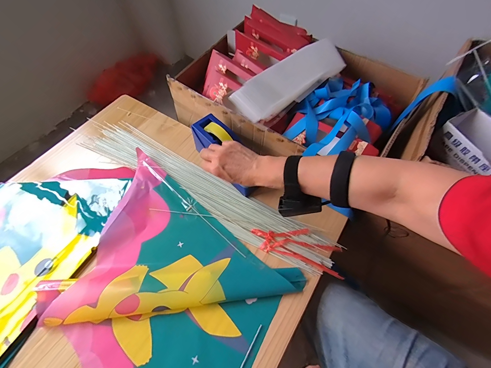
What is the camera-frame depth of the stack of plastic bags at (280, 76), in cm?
61.4
